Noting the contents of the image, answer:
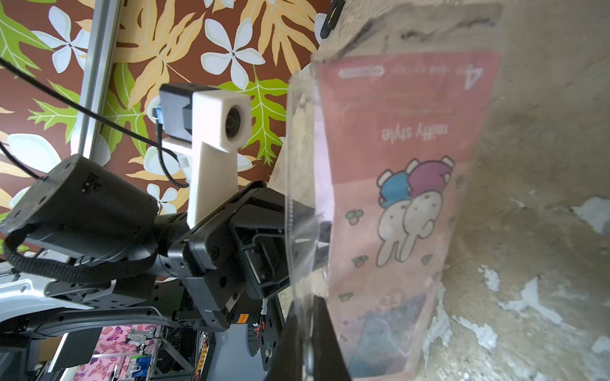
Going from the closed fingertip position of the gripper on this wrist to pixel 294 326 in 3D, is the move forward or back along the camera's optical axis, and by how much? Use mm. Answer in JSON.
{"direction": "back", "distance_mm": 19}

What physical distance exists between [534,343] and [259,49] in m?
0.630

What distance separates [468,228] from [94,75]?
0.645 meters

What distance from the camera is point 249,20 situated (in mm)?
506

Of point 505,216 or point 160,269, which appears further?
point 160,269

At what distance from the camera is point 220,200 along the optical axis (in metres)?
0.169

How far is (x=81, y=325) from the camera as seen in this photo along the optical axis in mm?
293

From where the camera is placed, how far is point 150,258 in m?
0.180

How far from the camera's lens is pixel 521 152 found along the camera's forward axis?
14.9 centimetres

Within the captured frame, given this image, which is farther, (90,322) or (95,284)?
(90,322)

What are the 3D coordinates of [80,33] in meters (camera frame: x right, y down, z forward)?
(-0.430, -0.282, 0.413)

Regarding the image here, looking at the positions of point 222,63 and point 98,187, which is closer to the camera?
point 98,187

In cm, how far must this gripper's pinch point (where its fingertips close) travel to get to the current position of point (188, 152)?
11.2

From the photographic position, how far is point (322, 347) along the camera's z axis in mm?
67

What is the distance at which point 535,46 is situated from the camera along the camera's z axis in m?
0.156

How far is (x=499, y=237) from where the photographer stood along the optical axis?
14.8 cm

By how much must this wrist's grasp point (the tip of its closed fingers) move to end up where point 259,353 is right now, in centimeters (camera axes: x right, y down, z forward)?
(-8.4, 23.8, 31.0)

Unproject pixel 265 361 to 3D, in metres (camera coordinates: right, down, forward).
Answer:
(-0.065, 0.275, 0.367)

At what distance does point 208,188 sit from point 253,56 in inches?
19.68

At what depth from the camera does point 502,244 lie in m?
0.146

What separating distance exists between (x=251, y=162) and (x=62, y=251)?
1.629ft

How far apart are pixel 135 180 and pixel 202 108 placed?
55.5 cm

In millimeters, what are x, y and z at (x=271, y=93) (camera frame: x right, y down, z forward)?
(-88, -244, 582)

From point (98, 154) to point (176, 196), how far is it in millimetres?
181

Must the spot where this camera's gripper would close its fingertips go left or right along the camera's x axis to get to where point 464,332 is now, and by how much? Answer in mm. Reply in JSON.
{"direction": "right", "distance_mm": 114}

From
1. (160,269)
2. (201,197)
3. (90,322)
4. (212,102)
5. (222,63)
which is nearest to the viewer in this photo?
(212,102)

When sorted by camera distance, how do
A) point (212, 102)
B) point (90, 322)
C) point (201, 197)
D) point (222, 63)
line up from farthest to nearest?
point (222, 63) > point (90, 322) > point (201, 197) > point (212, 102)
